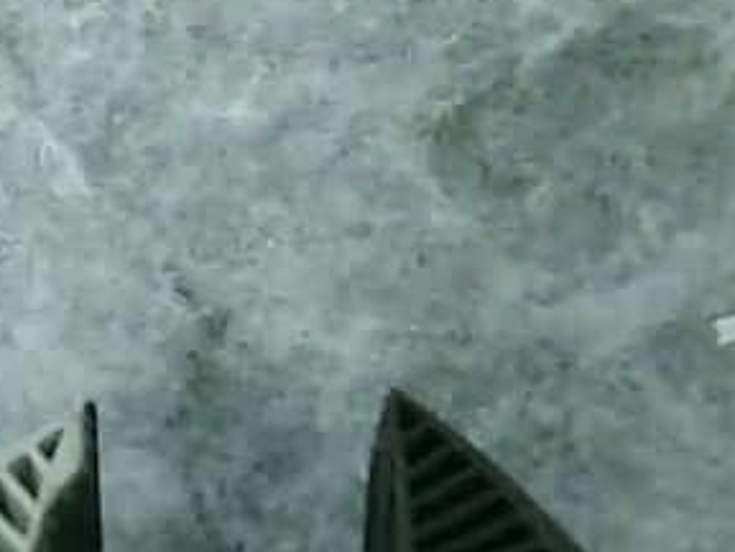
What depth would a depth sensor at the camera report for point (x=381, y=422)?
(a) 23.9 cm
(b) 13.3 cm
b
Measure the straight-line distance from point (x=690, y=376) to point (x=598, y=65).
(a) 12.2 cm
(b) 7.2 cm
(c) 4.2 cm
c
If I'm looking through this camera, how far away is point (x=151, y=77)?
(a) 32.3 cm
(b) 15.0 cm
b
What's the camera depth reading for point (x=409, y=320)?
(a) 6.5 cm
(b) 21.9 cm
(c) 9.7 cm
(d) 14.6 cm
d
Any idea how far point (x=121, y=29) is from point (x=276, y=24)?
2.1 cm
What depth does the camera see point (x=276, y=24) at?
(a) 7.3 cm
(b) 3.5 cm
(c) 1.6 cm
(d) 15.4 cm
d
